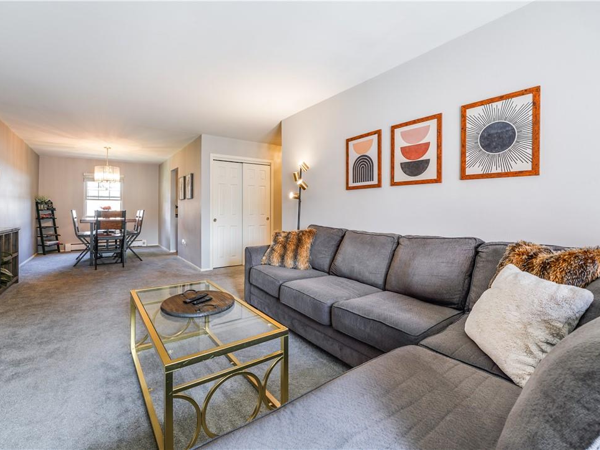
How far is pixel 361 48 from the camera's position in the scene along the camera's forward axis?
8.09ft

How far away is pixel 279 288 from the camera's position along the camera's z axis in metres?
2.49

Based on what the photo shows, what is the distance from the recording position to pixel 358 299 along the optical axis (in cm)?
200

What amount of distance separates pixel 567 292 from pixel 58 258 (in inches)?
301

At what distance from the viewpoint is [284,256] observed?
3.04 m

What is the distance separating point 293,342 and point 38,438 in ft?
5.21

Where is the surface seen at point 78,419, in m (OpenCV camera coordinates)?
(-1.13, 0.99, 1.43)

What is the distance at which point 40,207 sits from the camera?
249 inches

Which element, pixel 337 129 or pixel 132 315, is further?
pixel 337 129

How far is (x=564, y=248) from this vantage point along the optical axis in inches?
66.3

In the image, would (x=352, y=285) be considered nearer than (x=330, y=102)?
Yes

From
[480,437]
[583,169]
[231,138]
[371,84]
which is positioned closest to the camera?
[480,437]

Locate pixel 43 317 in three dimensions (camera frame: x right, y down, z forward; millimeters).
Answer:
(-2482, 895, 2682)

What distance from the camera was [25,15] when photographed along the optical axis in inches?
75.5

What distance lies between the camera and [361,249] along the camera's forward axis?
2.59 meters

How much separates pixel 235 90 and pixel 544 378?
3.42 metres

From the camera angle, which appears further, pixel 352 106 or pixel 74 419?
pixel 352 106

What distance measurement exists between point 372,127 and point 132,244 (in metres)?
7.20

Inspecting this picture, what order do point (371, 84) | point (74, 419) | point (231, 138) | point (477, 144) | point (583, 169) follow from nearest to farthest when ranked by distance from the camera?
point (74, 419) → point (583, 169) → point (477, 144) → point (371, 84) → point (231, 138)

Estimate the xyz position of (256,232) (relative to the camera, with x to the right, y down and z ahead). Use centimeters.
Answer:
(-85, 14, 559)

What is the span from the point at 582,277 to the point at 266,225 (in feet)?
15.6

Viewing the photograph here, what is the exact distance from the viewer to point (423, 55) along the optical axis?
2.61m

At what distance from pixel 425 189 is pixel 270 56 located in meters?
1.80
